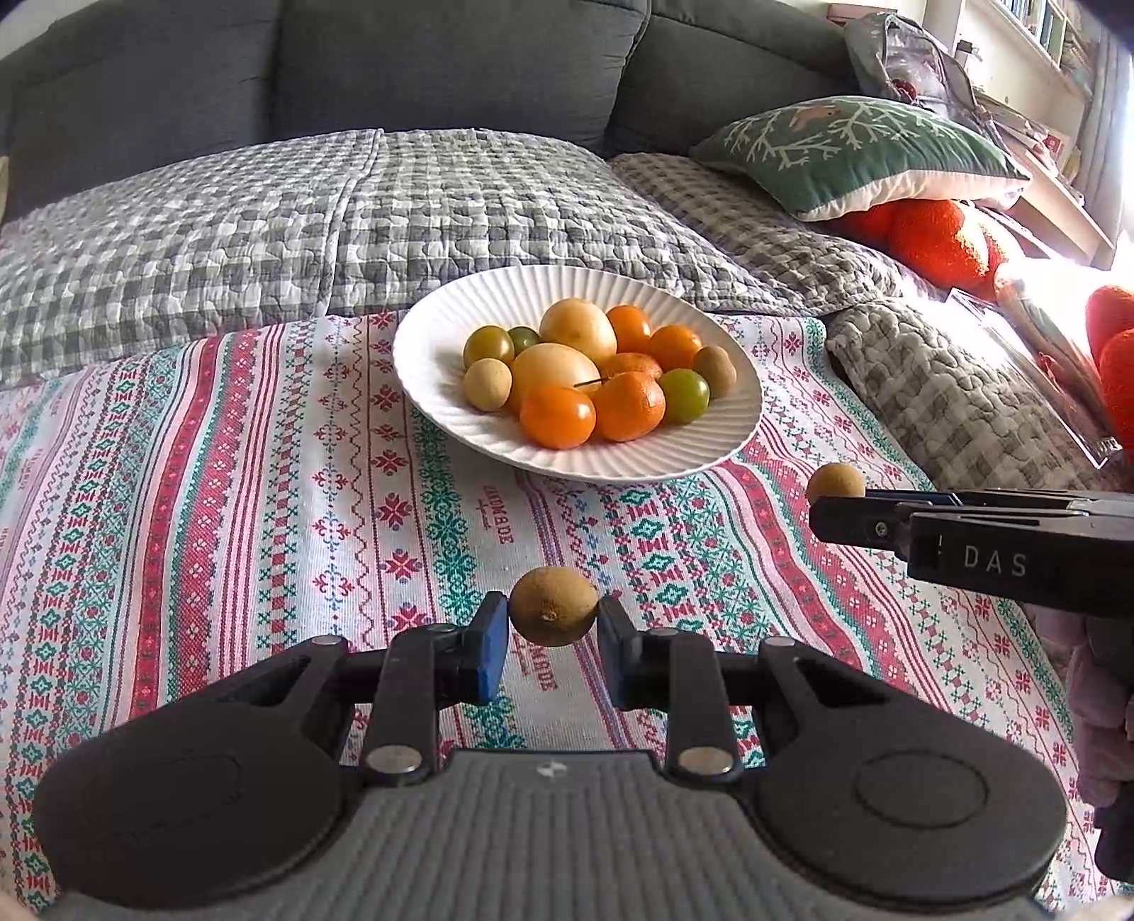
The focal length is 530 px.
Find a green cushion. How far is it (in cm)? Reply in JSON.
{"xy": [858, 148], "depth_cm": 40.8}
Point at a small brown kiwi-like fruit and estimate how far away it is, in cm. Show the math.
Location: (555, 605)
Endpoints: (554, 566), (554, 647)
Apparent span = 647 - 566 = 81 px
Actual span ≈ 2.4 cm
Distance = focal length · actual span / apparent span = 530 · 2.4 / 81 = 15.7 cm
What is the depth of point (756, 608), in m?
0.230
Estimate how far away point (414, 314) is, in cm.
29.3
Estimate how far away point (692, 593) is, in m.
0.233
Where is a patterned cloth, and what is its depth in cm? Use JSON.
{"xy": [248, 496], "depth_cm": 23.2}
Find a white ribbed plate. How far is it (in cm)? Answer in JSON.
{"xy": [440, 332], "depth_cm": 29.7}
